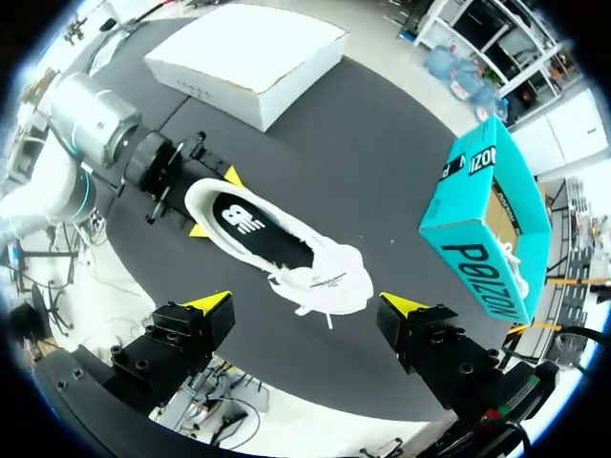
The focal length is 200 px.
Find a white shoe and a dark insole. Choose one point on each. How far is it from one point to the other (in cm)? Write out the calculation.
White shoe: pixel (293, 258), depth ≈ 27.9 cm
Dark insole: pixel (239, 217), depth ≈ 27.3 cm
Difference in the image plane ≈ 9.6 cm
Depth difference = 27.9 - 27.3 = 0.6 cm
Distance = √(difference in the image plane² + depth difference²) = √(9.6² + 0.6²) = 9.6 cm
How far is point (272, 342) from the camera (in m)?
0.300
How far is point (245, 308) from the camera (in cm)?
30.1
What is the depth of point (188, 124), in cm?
32.0
